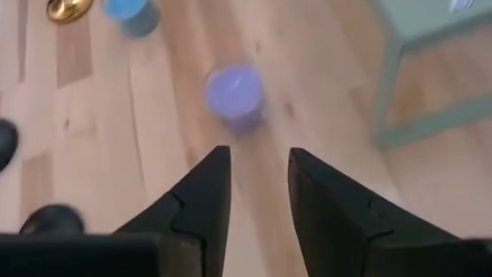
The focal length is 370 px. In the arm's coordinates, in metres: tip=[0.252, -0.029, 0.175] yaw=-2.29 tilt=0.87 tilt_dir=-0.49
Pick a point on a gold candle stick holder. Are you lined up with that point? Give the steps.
Gold candle stick holder: at (70, 3)
Where the gripper would land, going straight down: (307, 240)
Gap right in the image ≈ -0.260 m
Gap up in the image ≈ 0.279 m
Image right, in the arm's axes = (cos(yaw), sin(yaw)) = (cos(-2.29), sin(-2.29)) = (-0.659, -0.752)
Image up, in the arm's axes = (-sin(yaw), cos(yaw)) = (0.752, -0.659)
Move = gap right * image right + gap up * image up = -0.260 * (-0.659, -0.752) + 0.279 * (0.752, -0.659) = (0.381, 0.012) m
Goal = tip + move = (0.252, -0.029) + (0.381, 0.012) = (0.633, -0.017) m
Distance to move = sqrt(0.381^2 + 0.012^2) = 0.381 m
Lined up (within 0.02 m)? 0.381 >= 0.02, so no
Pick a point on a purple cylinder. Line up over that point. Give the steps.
Purple cylinder: at (233, 88)
Where the gripper would land, going straight down: (307, 240)
Gap right in the image ≈ -0.046 m
Gap up in the image ≈ 0.115 m
Image right, in the arm's axes = (cos(yaw), sin(yaw)) = (cos(-2.29), sin(-2.29)) = (-0.659, -0.752)
Image up, in the arm's axes = (-sin(yaw), cos(yaw)) = (0.752, -0.659)
Move = gap right * image right + gap up * image up = -0.046 * (-0.659, -0.752) + 0.115 * (0.752, -0.659) = (0.117, -0.041) m
Goal = tip + move = (0.252, -0.029) + (0.117, -0.041) = (0.369, -0.070) m
Distance to move = sqrt(0.117^2 + (-0.041)^2) = 0.124 m
Lined up to begin with (within 0.02 m)? 0.124 >= 0.02, so no
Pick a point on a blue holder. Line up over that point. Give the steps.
Blue holder: at (129, 7)
Where the gripper would land, going straight down: (307, 240)
Gap right in the image ≈ -0.159 m
Gap up in the image ≈ 0.229 m
Image right, in the arm's axes = (cos(yaw), sin(yaw)) = (cos(-2.29), sin(-2.29)) = (-0.659, -0.752)
Image up, in the arm's axes = (-sin(yaw), cos(yaw)) = (0.752, -0.659)
Move = gap right * image right + gap up * image up = -0.159 * (-0.659, -0.752) + 0.229 * (0.752, -0.659) = (0.277, -0.031) m
Goal = tip + move = (0.252, -0.029) + (0.277, -0.031) = (0.529, -0.060) m
Distance to move = sqrt(0.277^2 + (-0.031)^2) = 0.279 m
Lined up to begin with (within 0.02 m)? 0.279 >= 0.02, so no
